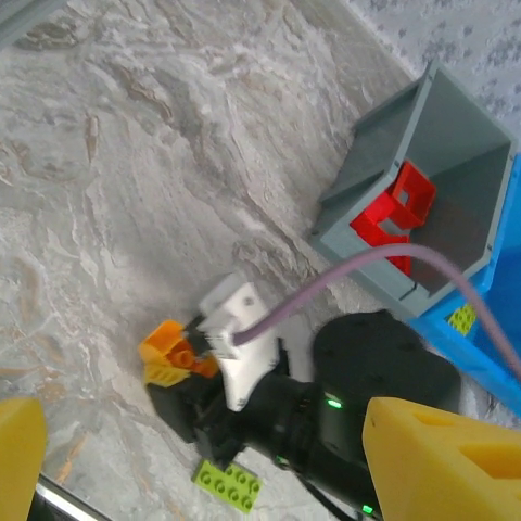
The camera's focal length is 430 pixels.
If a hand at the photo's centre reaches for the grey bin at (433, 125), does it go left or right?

Right

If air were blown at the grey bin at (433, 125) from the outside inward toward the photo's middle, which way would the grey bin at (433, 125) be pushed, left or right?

Left

